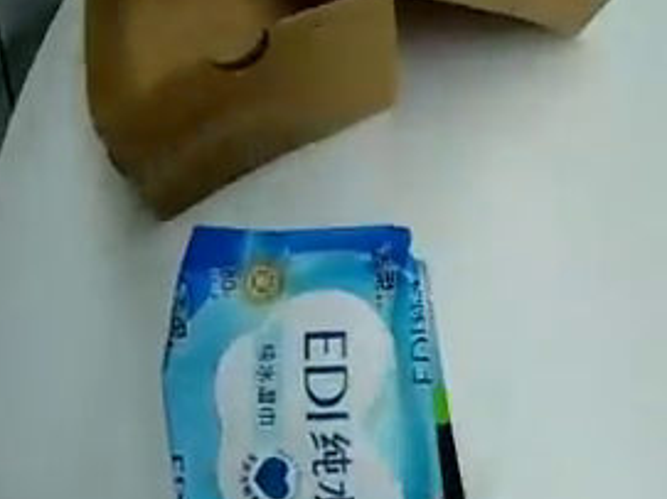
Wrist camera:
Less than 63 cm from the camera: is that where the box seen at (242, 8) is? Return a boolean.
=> true
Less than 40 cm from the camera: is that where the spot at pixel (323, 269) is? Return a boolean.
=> true
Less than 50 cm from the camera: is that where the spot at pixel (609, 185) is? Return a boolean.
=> true
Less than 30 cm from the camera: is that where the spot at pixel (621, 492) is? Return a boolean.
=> true
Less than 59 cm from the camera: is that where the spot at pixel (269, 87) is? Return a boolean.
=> true
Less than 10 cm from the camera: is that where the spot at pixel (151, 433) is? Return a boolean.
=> false
